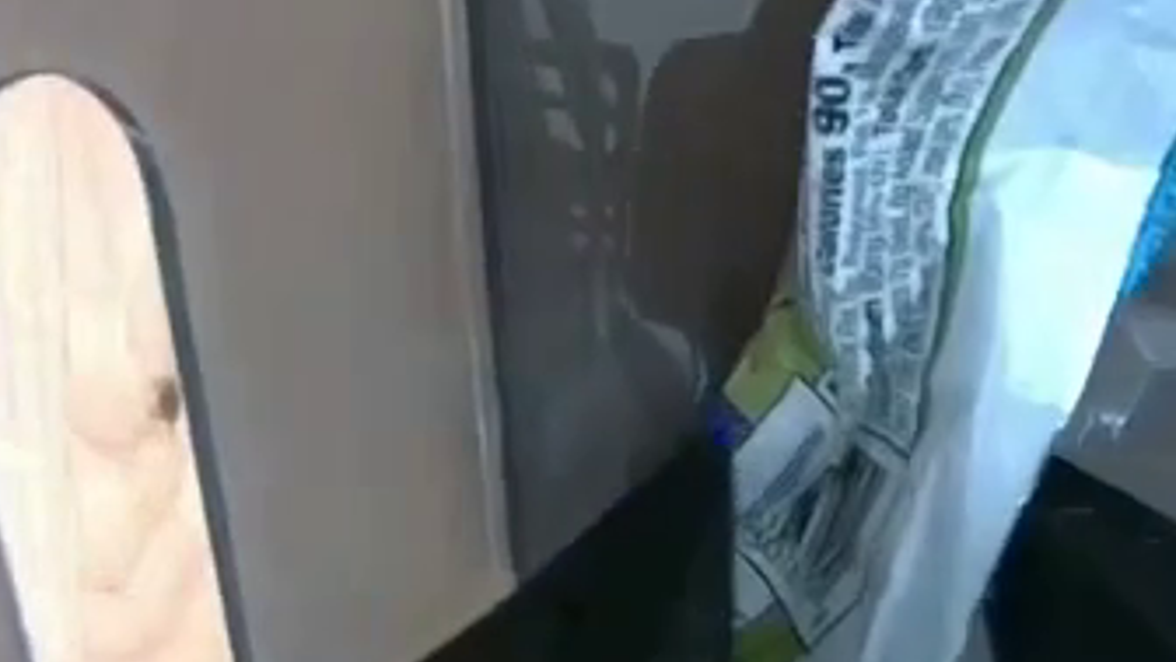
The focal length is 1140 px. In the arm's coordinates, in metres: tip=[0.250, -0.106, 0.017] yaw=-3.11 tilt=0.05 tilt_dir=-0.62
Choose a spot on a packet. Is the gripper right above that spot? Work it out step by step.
Packet: at (845, 471)
Going straight down, the gripper lands at: (856, 476)
Error right in the picture ≈ -0.002 m
Error up in the picture ≈ 0.006 m
Picture right, in the arm's axes = (cos(yaw), sin(yaw)) = (cos(-3.11), sin(-3.11)) = (-1.000, -0.032)
Picture up, in the arm's axes = (-sin(yaw), cos(yaw)) = (0.032, -1.000)
Move = error right × picture right + error up × picture up = -0.002 × (-1.000, -0.032) + 0.006 × (0.032, -1.000) = (0.002, -0.006) m
New position = tip + move = (0.250, -0.106) + (0.002, -0.006) = (0.252, -0.112) m
Length of the move = √(0.002² + (-0.006)²) = 0.006 m
Lined up (within 0.02 m)? 0.006 < 0.02, so yes
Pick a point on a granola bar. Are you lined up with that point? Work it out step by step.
Granola bar: at (1027, 64)
Going straight down, the gripper lands at: (856, 476)
Error right in the picture ≈ 0.011 m
Error up in the picture ≈ 0.041 m
Picture right, in the arm's axes = (cos(yaw), sin(yaw)) = (cos(-3.11), sin(-3.11)) = (-1.000, -0.032)
Picture up, in the arm's axes = (-sin(yaw), cos(yaw)) = (0.032, -1.000)
Move = error right × picture right + error up × picture up = 0.011 × (-1.000, -0.032) + 0.041 × (0.032, -1.000) = (-0.010, -0.041) m
New position = tip + move = (0.250, -0.106) + (-0.010, -0.041) = (0.240, -0.147) m
Length of the move = √((-0.010)² + (-0.041)²) = 0.042 m
Lined up (within 0.02 m)? 0.042 ≥ 0.02, so no
